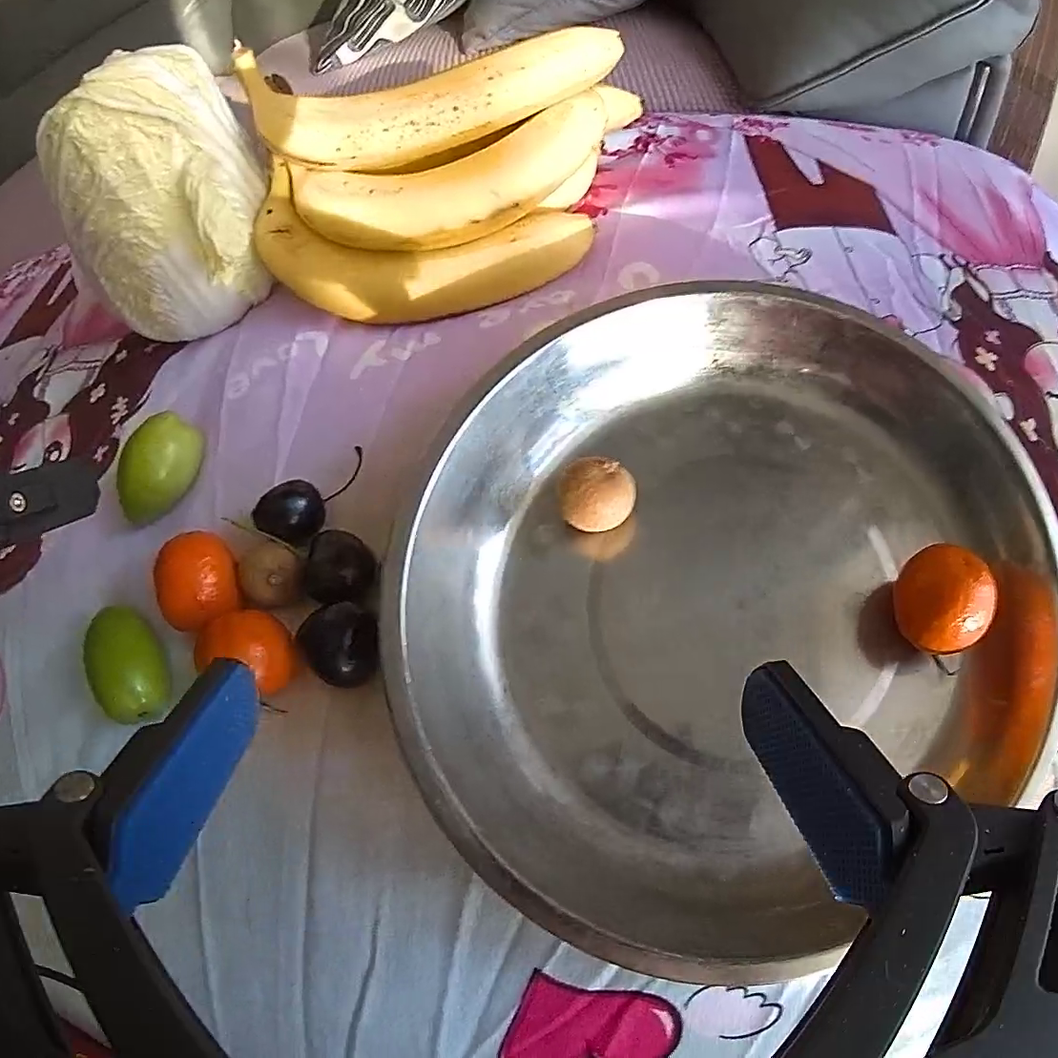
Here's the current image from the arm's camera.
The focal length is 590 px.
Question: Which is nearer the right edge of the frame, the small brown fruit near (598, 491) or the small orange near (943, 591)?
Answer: The small orange

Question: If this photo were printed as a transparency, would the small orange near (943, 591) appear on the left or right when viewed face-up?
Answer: Right

